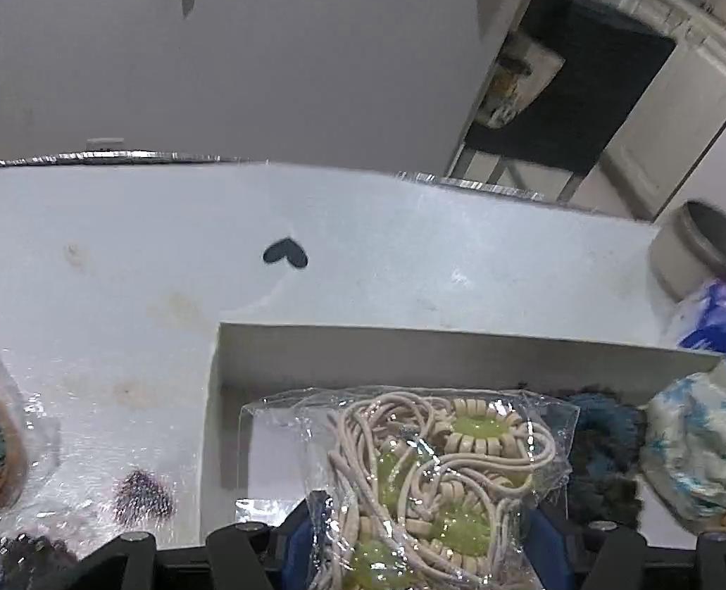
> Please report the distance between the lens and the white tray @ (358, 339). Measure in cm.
About 24.1 centimeters from the camera.
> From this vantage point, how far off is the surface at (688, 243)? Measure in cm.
Close to 38.2 centimeters.
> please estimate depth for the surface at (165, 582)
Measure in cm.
I'd say 8.5 centimeters.
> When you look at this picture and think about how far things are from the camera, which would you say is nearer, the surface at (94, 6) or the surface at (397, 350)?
The surface at (397, 350) is in front.
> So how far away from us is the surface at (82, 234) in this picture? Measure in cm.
It's roughly 30.5 centimeters from the lens.
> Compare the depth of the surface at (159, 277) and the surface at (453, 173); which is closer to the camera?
The surface at (159, 277) is the nearer one.
